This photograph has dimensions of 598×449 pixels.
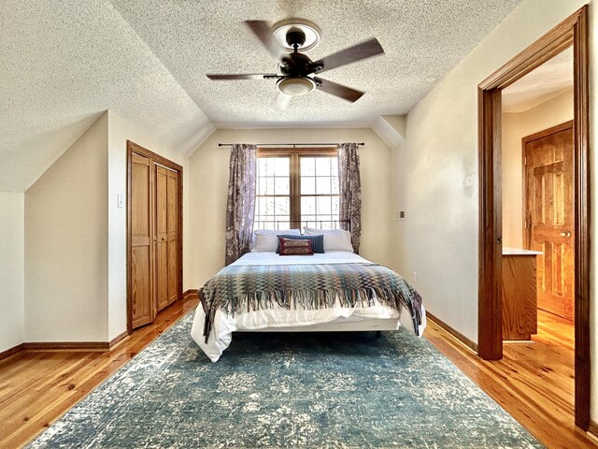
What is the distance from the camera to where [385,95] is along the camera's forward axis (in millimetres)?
3531

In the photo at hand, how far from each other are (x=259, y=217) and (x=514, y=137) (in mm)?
3632

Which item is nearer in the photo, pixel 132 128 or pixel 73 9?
pixel 73 9

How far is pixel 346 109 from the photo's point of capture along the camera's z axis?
156 inches

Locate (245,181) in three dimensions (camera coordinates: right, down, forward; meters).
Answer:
(-0.80, -0.63, 4.54)

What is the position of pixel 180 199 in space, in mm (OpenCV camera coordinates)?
(-1688, -354, 4344)

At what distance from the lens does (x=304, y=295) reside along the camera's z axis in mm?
2385

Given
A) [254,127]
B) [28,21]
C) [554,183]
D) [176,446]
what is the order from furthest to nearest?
[254,127]
[554,183]
[28,21]
[176,446]

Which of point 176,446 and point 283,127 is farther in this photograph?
point 283,127

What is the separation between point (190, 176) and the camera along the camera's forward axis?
15.4 ft

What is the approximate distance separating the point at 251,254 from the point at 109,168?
1.82m

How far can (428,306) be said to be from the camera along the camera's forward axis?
11.3 ft

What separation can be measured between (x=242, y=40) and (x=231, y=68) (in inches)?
18.2

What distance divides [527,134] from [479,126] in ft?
6.44

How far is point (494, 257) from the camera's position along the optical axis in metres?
2.39

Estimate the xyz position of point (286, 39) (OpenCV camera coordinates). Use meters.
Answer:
(-0.09, -1.34, 2.21)

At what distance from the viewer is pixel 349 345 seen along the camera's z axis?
2607mm

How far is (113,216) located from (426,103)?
11.4 feet

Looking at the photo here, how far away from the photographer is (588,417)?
154 centimetres

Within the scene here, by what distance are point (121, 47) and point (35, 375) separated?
8.16 feet

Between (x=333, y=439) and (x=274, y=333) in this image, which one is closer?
(x=333, y=439)

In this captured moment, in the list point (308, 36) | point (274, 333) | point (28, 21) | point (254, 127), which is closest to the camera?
point (28, 21)

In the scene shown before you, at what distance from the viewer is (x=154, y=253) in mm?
3527
